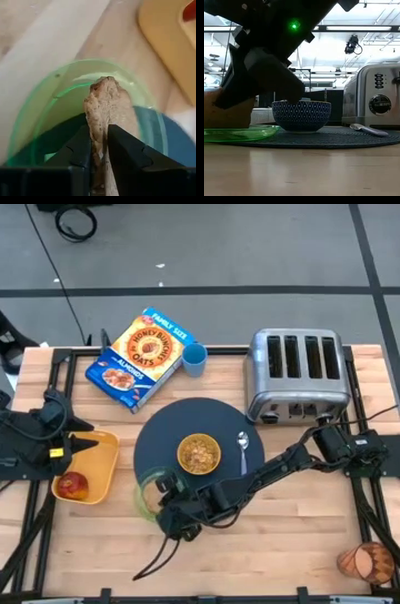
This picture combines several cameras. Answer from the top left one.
> How far is it from the fingertips to the brown toast slice at <104, 109>? Use a full sentence.
The gap from the gripper tips to the brown toast slice at <104, 109> is around 0.013 metres.
